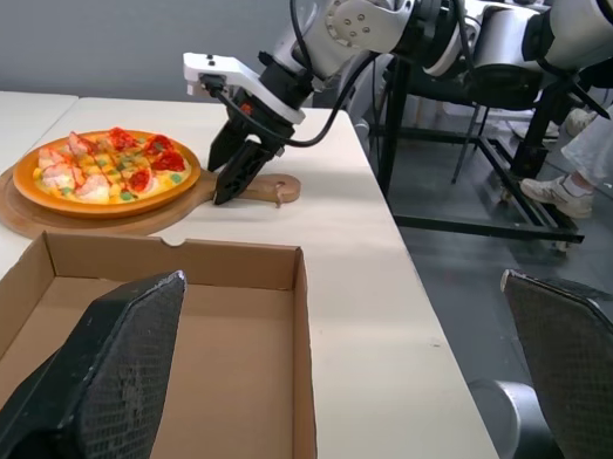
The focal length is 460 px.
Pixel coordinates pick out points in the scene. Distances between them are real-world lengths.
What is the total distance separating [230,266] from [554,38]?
30.4cm

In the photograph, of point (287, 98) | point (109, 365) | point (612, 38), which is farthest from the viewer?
point (287, 98)

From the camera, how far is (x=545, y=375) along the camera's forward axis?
8.5cm

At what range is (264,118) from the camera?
44.4 cm

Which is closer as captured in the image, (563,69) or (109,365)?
(109,365)

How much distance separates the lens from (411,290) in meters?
0.392

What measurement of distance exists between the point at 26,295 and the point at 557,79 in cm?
43.6

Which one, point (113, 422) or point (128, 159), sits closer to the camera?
point (113, 422)

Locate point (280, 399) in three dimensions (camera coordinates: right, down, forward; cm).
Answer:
(-1.6, 10.9, 29.1)

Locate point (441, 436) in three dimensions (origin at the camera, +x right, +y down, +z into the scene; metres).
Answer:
(0.084, 0.129, 0.283)

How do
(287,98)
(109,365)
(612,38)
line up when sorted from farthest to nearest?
(287,98), (612,38), (109,365)

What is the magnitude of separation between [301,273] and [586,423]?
10.91 inches

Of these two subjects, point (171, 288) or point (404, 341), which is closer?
point (171, 288)

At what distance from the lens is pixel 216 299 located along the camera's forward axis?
1.174 feet

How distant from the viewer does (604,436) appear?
0.067 meters

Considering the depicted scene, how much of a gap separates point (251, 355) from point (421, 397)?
0.118m

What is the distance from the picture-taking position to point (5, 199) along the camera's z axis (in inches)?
17.51

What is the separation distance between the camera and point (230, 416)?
0.911 feet

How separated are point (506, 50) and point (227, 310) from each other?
30.3 cm

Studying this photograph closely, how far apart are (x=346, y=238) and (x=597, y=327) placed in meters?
0.382

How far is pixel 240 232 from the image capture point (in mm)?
450

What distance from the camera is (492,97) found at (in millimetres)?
394

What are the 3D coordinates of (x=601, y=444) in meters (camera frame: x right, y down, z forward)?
(0.044, 0.032, 0.067)
